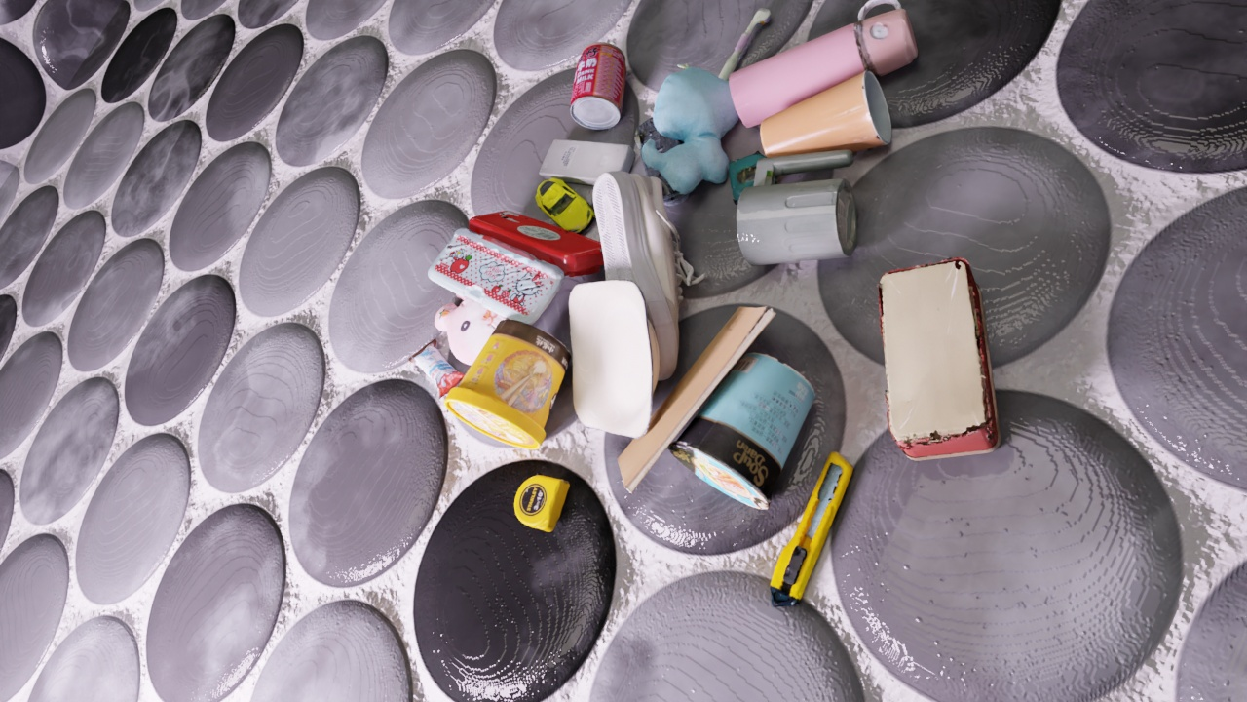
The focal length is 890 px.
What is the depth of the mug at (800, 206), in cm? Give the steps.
Opposite edges: (736, 209), (856, 209)
Real size ≈ 12.4 cm
Size in the image = 856 − 736 = 120 px
Distance from the camera = focal length × real size ÷ size in the image = 890 × 12.4 ÷ 120 = 92.0 cm
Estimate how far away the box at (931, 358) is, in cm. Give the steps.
Opposite edges: (924, 265), (947, 457)
Real size ≈ 17.1 cm
Size in the image = √((947 − 924)² + (457 − 265)²) = 193 px
Distance from the camera = focal length × real size ÷ size in the image = 890 × 17.1 ÷ 193 = 78.9 cm
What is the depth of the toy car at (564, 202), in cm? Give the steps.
Opposite edges: (538, 184), (589, 226)
Real size ≈ 8.4 cm
Size in the image = √((589 − 538)² + (226 − 184)²) = 66 px
Distance from the camera = focal length × real size ÷ size in the image = 890 × 8.4 ÷ 66 = 113.3 cm
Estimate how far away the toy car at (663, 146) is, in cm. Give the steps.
Opposite edges: (648, 117), (678, 200)
Real size ≈ 10.6 cm
Size in the image = √((678 − 648)² + (200 − 117)²) = 88 px
Distance from the camera = focal length × real size ÷ size in the image = 890 × 10.6 ÷ 88 = 107.2 cm
